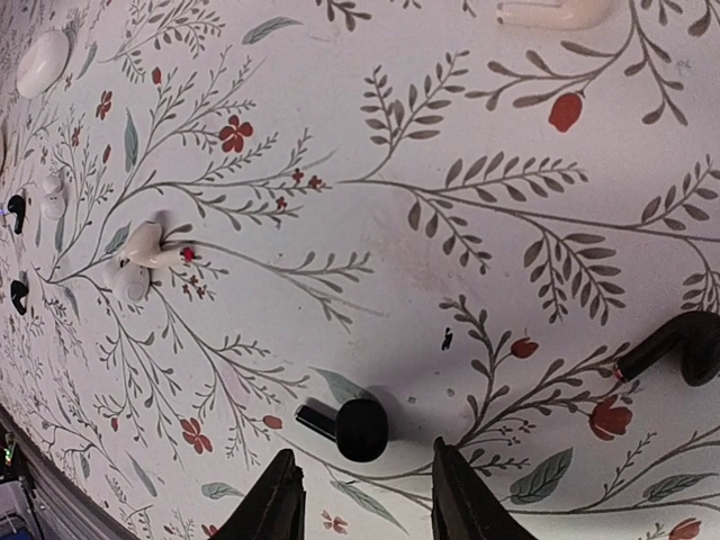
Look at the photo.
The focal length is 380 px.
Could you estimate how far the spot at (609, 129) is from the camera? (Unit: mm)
76 mm.
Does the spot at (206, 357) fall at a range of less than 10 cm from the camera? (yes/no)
No.
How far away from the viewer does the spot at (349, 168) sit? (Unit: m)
0.105 m.
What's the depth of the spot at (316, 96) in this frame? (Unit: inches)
4.2 in.
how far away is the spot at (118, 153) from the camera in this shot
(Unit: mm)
151 mm.
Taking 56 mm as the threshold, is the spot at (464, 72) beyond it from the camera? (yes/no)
Yes.
